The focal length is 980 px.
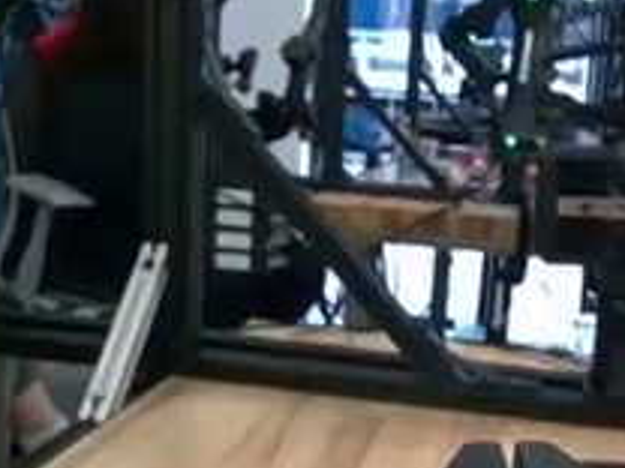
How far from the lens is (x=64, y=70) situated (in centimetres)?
231.3

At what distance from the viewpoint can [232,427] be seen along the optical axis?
27.42 inches

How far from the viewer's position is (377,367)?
78.7cm

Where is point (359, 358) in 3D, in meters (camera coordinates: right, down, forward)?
(0.040, 0.102, 0.801)

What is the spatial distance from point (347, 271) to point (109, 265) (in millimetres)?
1492

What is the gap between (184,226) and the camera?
2.573 ft

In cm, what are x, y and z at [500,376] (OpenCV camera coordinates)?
(14.6, 11.0, 74.3)

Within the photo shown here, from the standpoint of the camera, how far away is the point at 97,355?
816mm

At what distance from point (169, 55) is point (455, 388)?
0.330m

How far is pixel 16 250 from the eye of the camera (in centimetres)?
221.9

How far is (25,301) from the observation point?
91.0 cm

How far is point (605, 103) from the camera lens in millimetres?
579

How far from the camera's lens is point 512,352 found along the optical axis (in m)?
0.861

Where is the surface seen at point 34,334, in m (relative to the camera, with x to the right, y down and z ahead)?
(-0.228, 0.085, 0.845)
